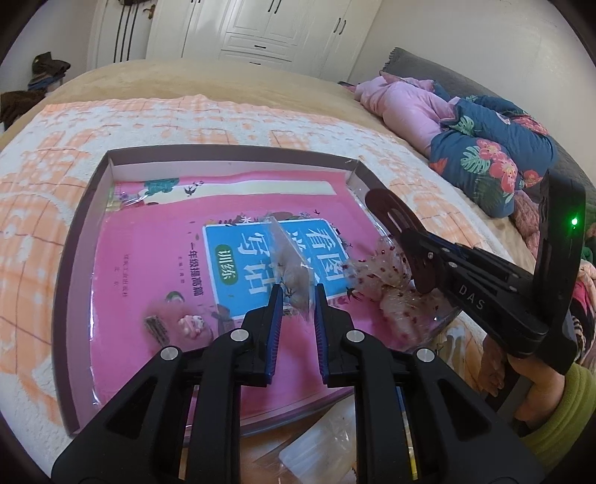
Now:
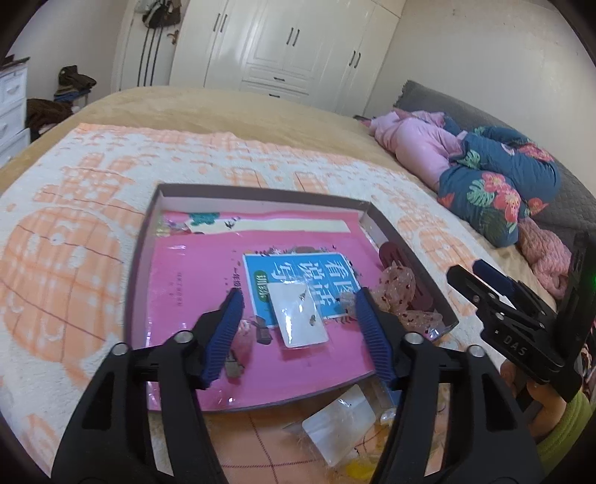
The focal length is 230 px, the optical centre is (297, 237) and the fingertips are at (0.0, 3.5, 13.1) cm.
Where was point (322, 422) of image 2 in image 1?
[309, 447]
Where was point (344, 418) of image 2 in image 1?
[336, 437]
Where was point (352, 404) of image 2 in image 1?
[345, 417]
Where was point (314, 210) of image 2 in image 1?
[293, 170]
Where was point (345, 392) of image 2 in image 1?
[337, 403]
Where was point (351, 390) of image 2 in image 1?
[346, 399]
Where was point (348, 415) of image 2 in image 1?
[340, 432]
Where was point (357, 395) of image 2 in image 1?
[350, 404]
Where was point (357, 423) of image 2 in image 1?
[349, 442]
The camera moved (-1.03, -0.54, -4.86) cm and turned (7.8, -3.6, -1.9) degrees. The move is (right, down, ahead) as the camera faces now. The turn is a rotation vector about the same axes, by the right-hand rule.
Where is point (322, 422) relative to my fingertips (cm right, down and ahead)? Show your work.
Same point in image 1: (309, 447)
Lens distortion: too large to triangulate
Depth ≈ 10.5 cm
Right of the camera ≈ 1.5 cm
Down from the camera ≈ 11.2 cm
From the fingertips = (right, down, depth) − fingertips = (1.5, 11.2, 10.5) − (0.0, 3.5, 13.1) = (1.5, 7.7, -2.6) cm
Would the fingertips close on that exact spot? no
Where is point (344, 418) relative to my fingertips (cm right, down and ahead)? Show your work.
Same point in image 1: (336, 437)
Lens distortion: too large to triangulate
Depth ≈ 11.3 cm
Right of the camera ≈ 3.0 cm
Down from the camera ≈ 11.9 cm
From the fingertips = (right, down, depth) − fingertips = (3.0, 11.9, 11.3) − (0.0, 3.5, 13.1) = (3.0, 8.4, -1.8) cm
Would the fingertips close on that exact spot? no
